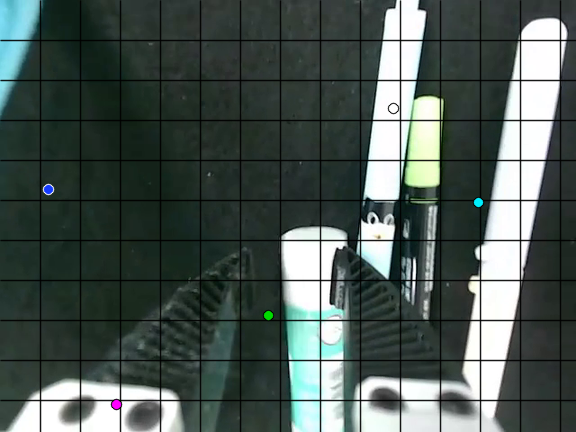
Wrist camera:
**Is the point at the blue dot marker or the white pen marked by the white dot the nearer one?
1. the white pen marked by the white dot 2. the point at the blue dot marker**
1.

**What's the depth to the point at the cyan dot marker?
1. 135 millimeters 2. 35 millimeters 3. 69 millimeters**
1.

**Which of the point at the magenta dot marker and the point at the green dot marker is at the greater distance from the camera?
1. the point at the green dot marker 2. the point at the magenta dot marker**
1.

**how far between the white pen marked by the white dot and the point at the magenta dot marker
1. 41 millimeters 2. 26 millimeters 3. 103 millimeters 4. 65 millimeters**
3.

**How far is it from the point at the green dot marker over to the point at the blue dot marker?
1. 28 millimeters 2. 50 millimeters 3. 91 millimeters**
3.

